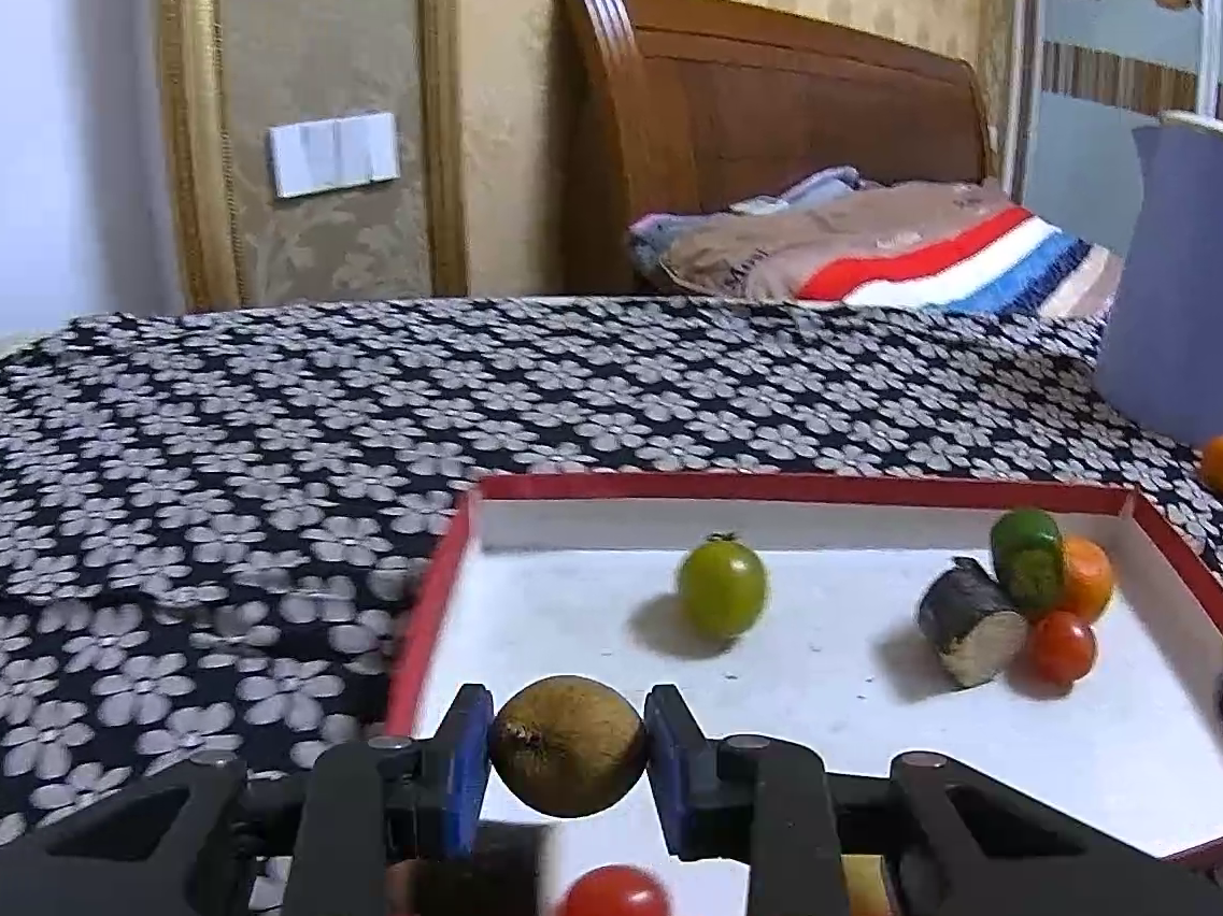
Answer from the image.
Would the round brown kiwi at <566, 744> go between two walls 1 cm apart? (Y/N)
N

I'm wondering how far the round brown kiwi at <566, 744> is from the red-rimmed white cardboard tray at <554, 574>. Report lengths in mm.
185 mm

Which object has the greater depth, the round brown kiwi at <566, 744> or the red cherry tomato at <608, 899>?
The red cherry tomato

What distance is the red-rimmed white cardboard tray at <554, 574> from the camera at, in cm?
32.1 cm

